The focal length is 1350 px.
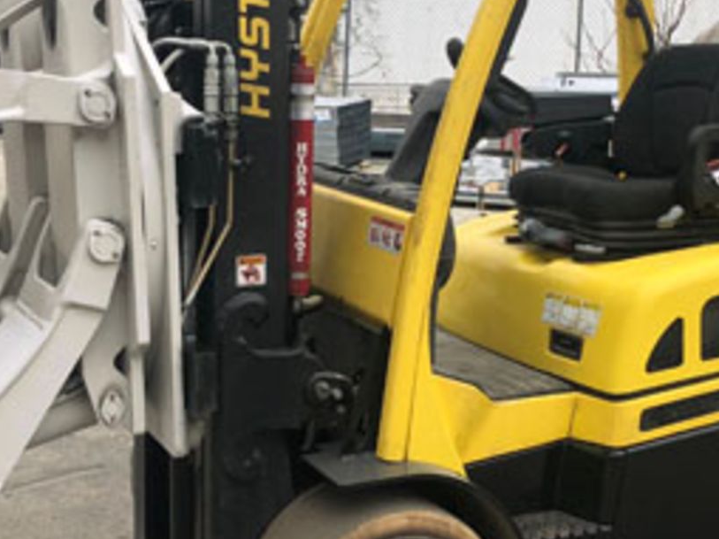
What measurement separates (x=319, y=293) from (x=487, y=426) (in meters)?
0.72

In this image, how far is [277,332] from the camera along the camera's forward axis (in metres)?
3.86

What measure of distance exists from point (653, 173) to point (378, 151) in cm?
1150

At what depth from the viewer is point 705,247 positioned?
438 cm

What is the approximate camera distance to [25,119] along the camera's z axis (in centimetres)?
338

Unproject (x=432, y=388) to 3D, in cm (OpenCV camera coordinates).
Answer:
(21, 34, 385)

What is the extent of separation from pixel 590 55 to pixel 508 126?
1818cm

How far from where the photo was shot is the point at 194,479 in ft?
13.7

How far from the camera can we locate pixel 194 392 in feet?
12.4

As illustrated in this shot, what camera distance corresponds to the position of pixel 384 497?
382 centimetres

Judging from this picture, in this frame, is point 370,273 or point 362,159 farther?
point 362,159

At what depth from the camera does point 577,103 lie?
497 cm

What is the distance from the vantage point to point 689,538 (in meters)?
4.31

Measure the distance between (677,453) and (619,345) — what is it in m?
0.43

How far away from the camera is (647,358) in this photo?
4080 millimetres

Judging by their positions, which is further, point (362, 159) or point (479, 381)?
point (362, 159)

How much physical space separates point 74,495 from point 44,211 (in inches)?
86.5

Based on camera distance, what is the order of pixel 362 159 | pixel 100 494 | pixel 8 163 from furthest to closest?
pixel 362 159
pixel 100 494
pixel 8 163

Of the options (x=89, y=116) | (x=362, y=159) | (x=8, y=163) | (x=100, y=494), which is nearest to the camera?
(x=89, y=116)

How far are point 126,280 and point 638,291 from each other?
5.02 feet

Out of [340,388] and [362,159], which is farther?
[362,159]

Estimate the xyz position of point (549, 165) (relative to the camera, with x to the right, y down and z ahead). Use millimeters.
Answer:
(703, -386, 4960)

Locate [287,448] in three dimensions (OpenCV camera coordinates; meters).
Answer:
(-0.21, 0.52, 3.94)
